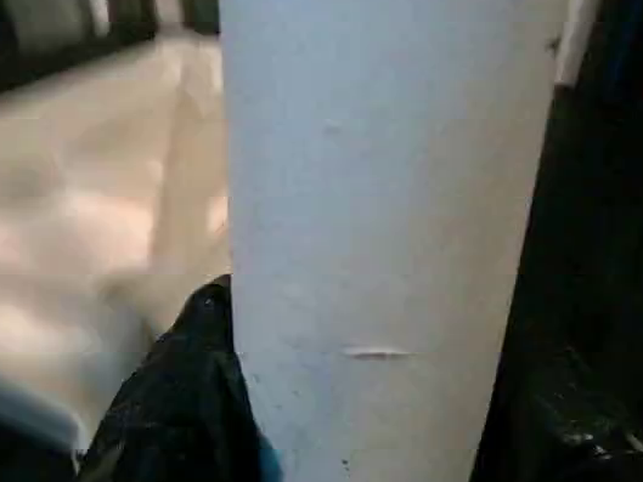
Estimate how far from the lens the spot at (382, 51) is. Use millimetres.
approximately 49 mm
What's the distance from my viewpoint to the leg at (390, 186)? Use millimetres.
approximately 54 mm
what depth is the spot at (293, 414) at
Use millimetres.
approximately 68 mm
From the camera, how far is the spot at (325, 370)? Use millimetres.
approximately 64 mm
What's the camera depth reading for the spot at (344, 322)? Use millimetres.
approximately 61 mm
